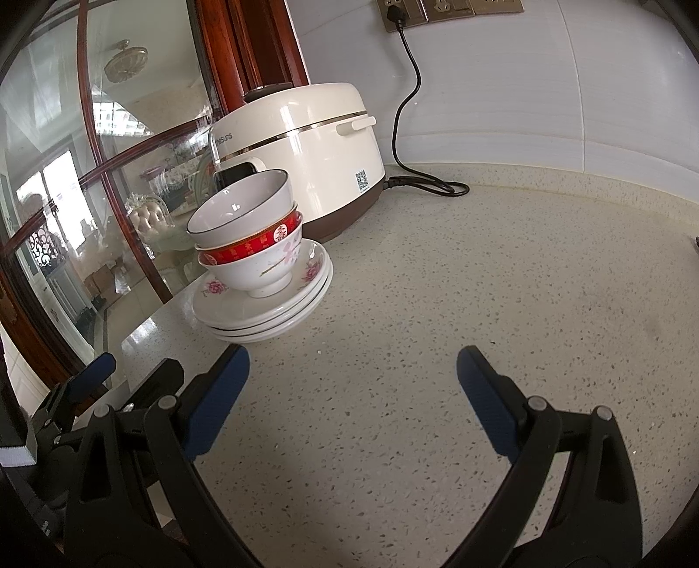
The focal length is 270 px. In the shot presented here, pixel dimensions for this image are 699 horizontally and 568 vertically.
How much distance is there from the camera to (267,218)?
19.7 centimetres

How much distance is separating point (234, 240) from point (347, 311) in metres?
0.119

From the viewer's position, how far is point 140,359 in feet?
0.825

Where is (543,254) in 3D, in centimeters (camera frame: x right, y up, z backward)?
(20.7, 2.3, -23.8)

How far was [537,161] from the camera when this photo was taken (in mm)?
336

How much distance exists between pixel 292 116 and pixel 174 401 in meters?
0.315

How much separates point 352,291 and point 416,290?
0.213 ft

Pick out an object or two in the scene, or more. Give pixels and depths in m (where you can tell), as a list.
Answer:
- white rice cooker [302,153]: 0.298 m
- red band [252,247]

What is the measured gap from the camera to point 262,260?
0.684 ft

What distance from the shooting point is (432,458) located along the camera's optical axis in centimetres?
12.3

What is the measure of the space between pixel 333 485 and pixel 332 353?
0.108 m

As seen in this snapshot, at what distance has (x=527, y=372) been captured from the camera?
147mm

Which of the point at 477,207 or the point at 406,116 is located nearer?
the point at 477,207

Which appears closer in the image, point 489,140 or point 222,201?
point 222,201

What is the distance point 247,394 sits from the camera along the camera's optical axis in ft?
0.627

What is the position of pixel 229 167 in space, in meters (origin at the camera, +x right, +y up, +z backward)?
(-0.160, 0.140, -0.302)

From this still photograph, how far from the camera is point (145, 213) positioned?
1.389 feet

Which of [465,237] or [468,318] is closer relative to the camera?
[468,318]
